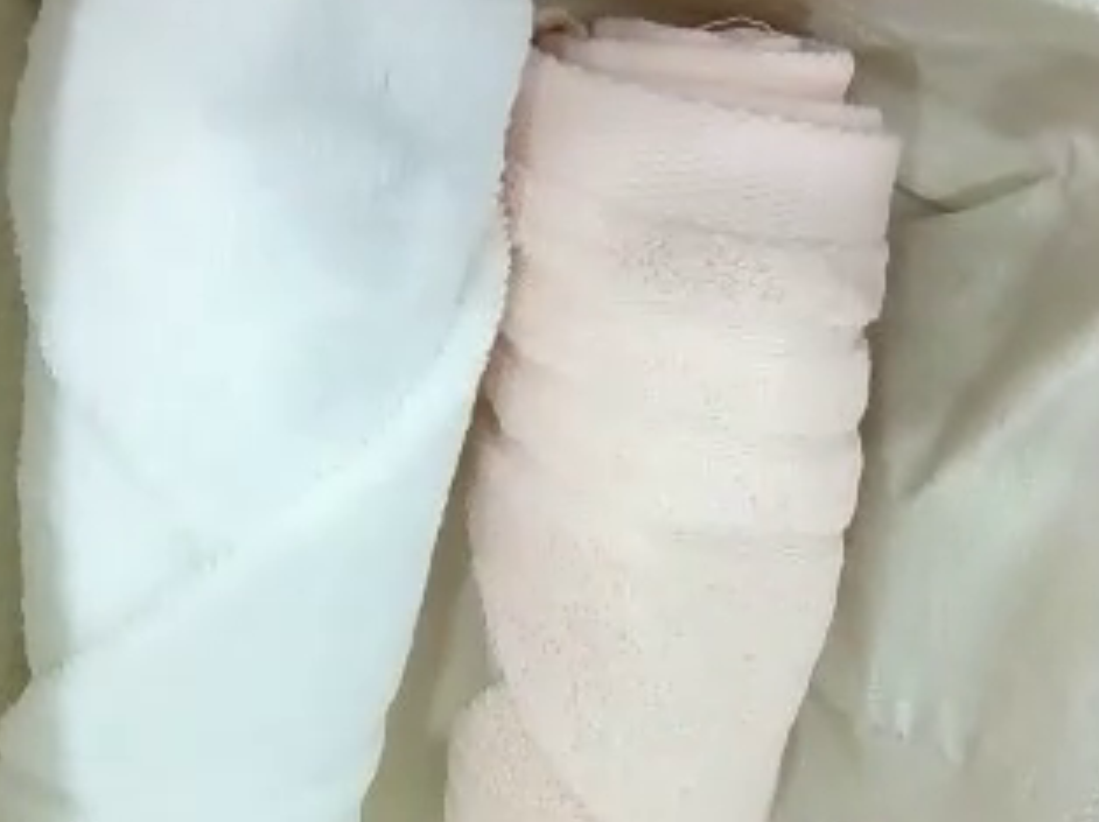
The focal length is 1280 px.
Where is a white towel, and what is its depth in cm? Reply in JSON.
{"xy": [260, 113], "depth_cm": 15.9}
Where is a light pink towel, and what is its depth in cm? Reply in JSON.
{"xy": [666, 463], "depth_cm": 20.7}
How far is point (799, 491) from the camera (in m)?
0.211
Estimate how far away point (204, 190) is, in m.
0.163
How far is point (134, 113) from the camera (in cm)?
15.6
